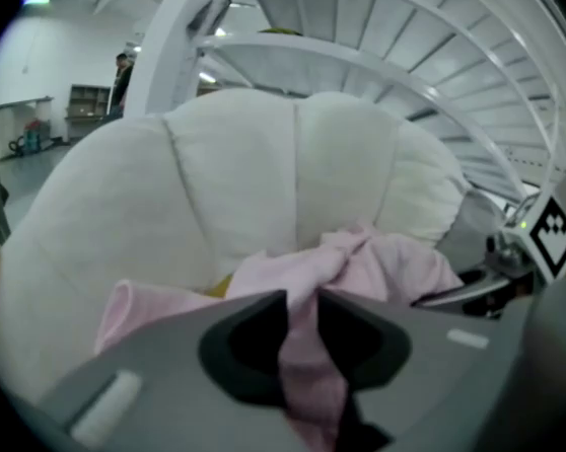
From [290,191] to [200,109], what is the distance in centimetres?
20.6

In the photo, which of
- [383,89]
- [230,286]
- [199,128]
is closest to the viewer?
[230,286]

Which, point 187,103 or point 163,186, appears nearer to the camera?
point 163,186

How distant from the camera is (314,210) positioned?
0.858ft

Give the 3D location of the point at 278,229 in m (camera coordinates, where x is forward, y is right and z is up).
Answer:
(0.246, -0.007, -0.006)

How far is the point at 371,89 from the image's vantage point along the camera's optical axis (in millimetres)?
414

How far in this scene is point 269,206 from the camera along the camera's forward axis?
0.238 meters

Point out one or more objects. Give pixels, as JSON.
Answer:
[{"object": "pink cloth", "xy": [380, 258]}]

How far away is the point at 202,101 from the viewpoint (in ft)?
0.662

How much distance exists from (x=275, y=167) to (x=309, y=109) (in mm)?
151

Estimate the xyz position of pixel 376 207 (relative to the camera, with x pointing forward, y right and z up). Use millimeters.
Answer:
(253, 176, 34)

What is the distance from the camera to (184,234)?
17.8cm

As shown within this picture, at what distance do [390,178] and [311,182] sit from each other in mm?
155

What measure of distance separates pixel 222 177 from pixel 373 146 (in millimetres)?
274

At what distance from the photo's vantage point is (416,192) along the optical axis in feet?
0.720

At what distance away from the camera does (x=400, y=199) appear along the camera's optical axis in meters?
0.234

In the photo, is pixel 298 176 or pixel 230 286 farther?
pixel 298 176

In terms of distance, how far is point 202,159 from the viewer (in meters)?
0.197
